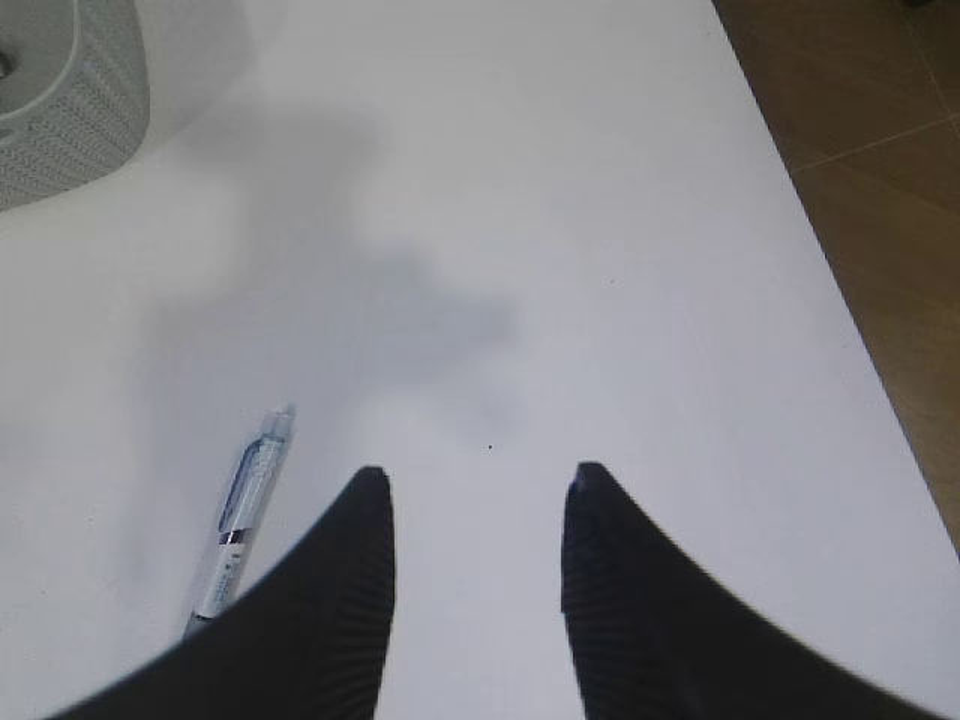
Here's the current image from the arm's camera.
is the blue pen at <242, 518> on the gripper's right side no
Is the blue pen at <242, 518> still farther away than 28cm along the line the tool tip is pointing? no
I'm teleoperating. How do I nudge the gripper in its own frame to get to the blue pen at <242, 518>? left by 10.4cm; down by 14.4cm; forward by 17.6cm
